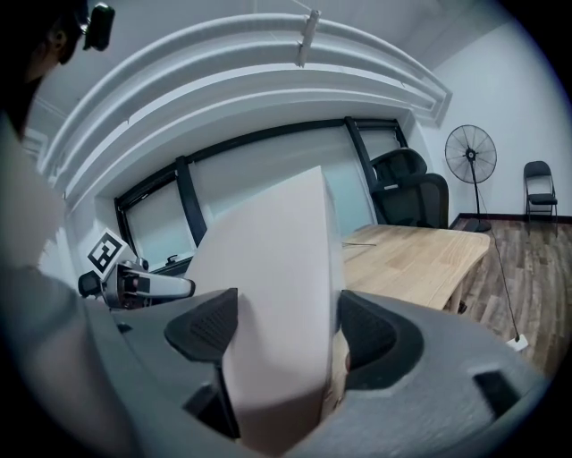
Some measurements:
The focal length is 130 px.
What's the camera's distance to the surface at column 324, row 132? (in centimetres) approx. 120.1 cm
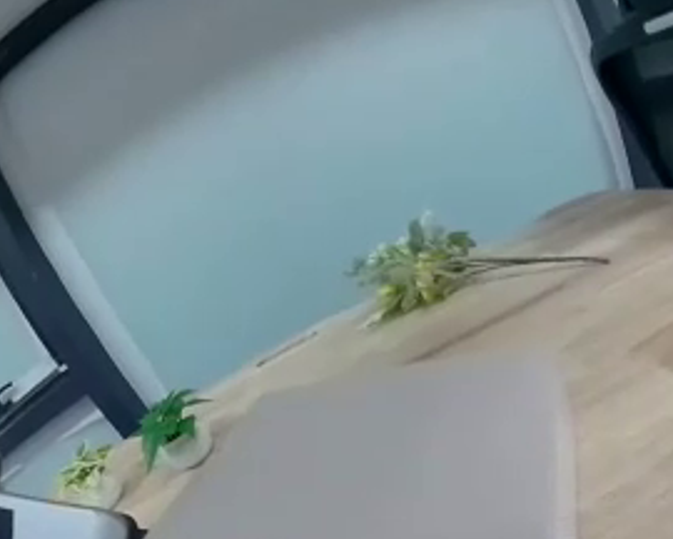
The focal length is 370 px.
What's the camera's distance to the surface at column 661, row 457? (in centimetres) approx. 12.6 cm
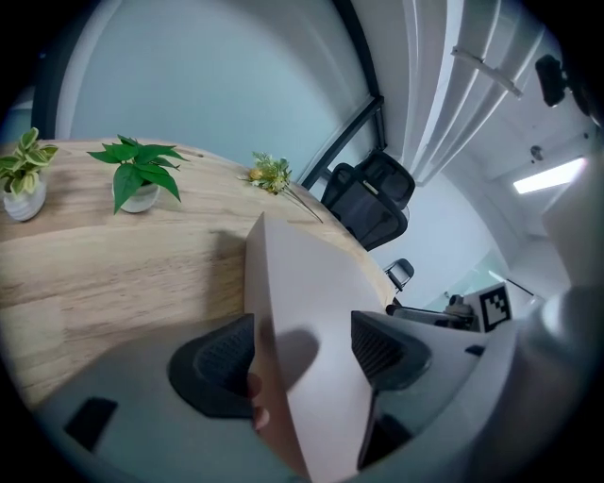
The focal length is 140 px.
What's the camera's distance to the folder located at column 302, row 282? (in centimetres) approx. 12.3 cm
